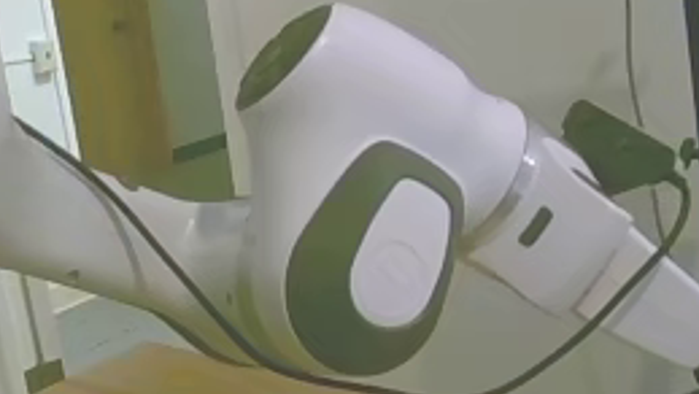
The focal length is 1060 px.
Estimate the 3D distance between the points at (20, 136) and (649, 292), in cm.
30.7
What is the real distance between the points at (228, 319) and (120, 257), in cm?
6.8
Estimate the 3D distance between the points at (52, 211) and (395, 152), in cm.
17.4
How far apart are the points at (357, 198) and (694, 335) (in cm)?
18.4
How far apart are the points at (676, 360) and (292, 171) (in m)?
0.212
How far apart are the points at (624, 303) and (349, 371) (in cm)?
13.8
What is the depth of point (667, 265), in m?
0.506
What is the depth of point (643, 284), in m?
0.508
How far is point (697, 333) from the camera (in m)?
0.518
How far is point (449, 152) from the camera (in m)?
0.514
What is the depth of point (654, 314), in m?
0.511
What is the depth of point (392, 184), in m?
0.483
